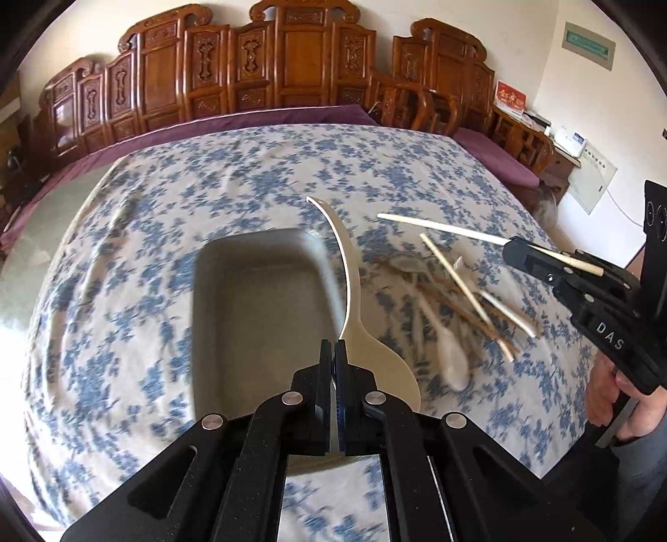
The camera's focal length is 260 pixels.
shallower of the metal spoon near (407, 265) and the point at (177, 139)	metal spoon near (407, 265)
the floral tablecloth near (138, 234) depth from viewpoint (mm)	298
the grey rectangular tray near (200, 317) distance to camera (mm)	200
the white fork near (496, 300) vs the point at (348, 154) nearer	white fork near (496, 300)
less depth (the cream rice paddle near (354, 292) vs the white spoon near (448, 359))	cream rice paddle
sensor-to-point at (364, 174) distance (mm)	429
